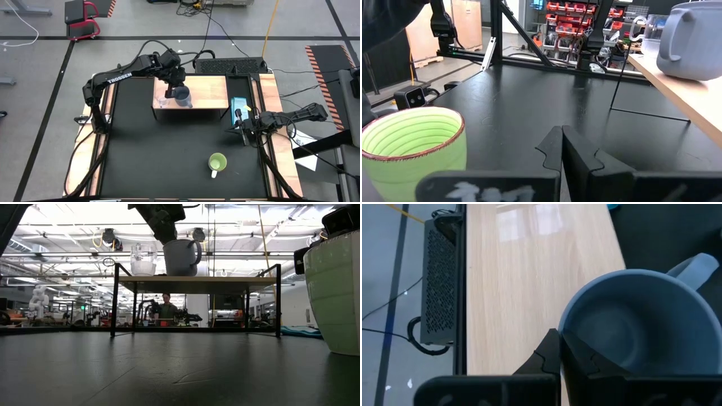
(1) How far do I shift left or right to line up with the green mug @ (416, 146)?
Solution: 159 millimetres to the left
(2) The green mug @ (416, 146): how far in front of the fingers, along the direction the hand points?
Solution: 83 millimetres
